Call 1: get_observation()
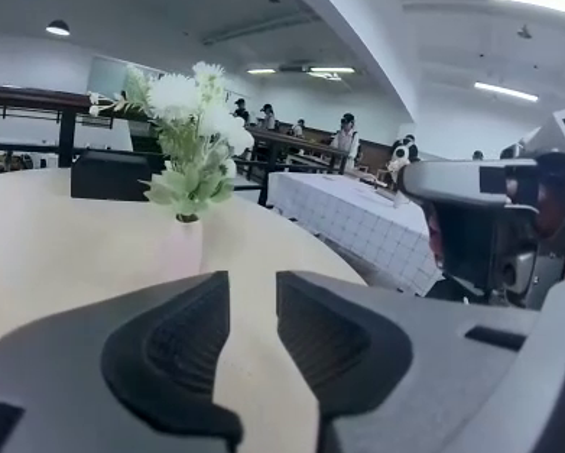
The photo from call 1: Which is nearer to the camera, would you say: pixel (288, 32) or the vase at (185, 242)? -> vase at (185, 242)
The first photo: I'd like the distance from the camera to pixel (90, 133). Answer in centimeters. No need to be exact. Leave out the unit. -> 295
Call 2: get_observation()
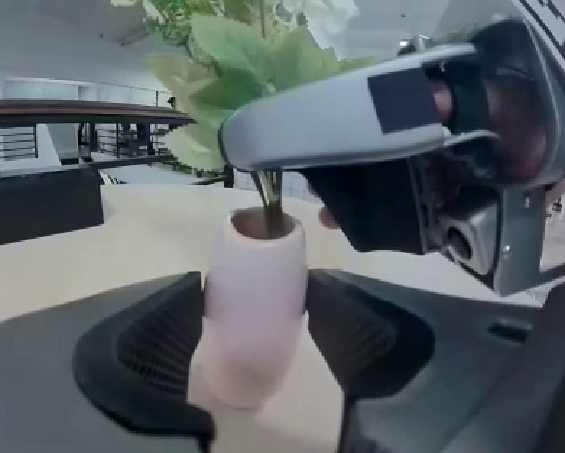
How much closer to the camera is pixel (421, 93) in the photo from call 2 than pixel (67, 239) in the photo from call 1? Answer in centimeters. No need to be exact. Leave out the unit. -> 25
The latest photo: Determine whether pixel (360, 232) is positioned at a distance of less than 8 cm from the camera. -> no
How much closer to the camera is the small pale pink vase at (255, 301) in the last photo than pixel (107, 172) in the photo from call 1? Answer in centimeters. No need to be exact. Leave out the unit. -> 34
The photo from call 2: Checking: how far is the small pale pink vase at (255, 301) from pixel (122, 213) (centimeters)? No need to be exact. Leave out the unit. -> 39
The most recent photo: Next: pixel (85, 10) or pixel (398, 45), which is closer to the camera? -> pixel (85, 10)
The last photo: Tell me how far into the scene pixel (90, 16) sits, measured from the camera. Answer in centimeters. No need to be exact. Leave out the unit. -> 182
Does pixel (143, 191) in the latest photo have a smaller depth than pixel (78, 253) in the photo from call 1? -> no
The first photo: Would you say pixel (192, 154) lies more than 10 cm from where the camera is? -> yes
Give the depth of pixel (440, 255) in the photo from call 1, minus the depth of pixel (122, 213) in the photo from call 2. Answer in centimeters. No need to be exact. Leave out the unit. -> -17
